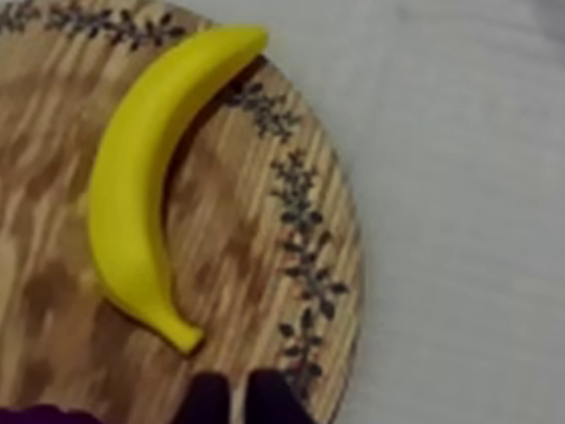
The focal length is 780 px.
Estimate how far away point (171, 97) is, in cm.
36.8
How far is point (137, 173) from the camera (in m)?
0.358
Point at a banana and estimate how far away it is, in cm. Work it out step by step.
Position in the image: (190, 71)
Edge pixels: (133, 317), (194, 34)
Size in pixels = sqrt((194 - 133)**2 + (317 - 34)**2) = 289 px
Real size ~ 14.2 cm
Depth = focal length * real size / size in pixels = 780 * 14.2 / 289 = 38.3 cm
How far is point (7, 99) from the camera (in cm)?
42.7
